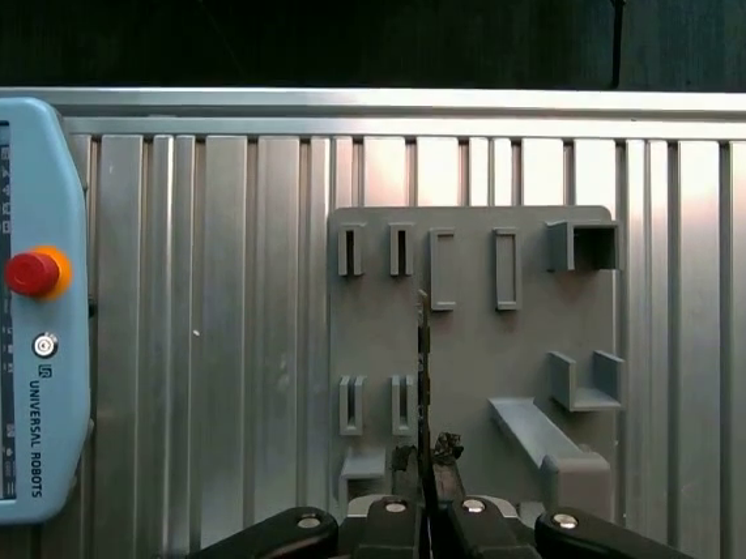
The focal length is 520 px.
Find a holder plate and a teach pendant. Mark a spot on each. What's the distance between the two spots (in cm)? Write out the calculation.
Holder plate: pixel (476, 325), depth: about 37.8 cm
Teach pendant: pixel (18, 350), depth: about 35.0 cm
Difference across the image: about 31.6 cm
Depth difference = 37.8 - 35.0 = 2.8 cm
Total distance = sqrt(difference across the image^2 + depth difference^2) = sqrt(31.6^2 + 2.8^2) = 31.7 cm
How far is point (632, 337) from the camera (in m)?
0.38
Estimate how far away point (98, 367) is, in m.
0.38
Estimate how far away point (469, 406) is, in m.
0.38
